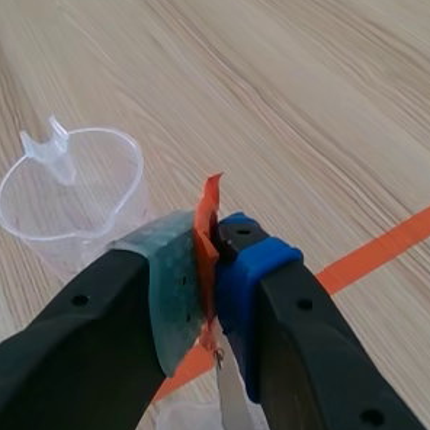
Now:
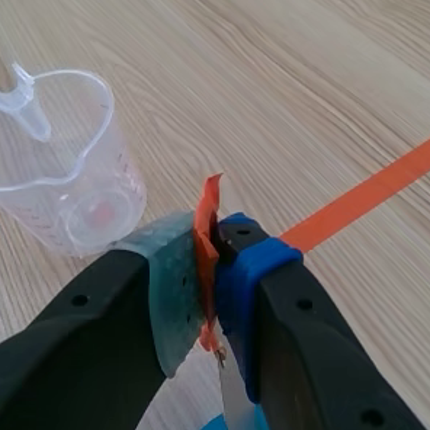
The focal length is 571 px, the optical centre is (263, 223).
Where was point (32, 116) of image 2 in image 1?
[63, 167]
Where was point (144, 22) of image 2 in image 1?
[167, 76]
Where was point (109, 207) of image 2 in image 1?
hidden
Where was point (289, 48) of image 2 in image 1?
[302, 112]
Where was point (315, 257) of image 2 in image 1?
hidden
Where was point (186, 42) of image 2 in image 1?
[206, 99]
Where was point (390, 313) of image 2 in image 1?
[385, 370]
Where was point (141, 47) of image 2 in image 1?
[163, 100]
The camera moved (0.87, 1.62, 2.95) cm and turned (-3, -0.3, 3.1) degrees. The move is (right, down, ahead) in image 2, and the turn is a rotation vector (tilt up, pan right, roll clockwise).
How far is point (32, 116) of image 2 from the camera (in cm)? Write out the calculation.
In image 1: (63, 167)
Lens distortion: small
Without the rotation = (63, 167) rotated by (3, 0.3, -3.1) degrees = (62, 148)
Shift in y = 148 - 116 = 32 px
Pixels from centre = 148 - 223 = -75 px
Depth = (focal length * move down - pixels from centre * move ahead) / shift = (571 * 1.62 - (-75) * 2.95) / 32 = (925.02 - (-221.25)) / 32 = 1146.27 / 32 = 35.8 cm
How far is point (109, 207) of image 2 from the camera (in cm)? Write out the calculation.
In image 1: hidden, so can't triangulate
Estimated depth ≈ 33.1 cm
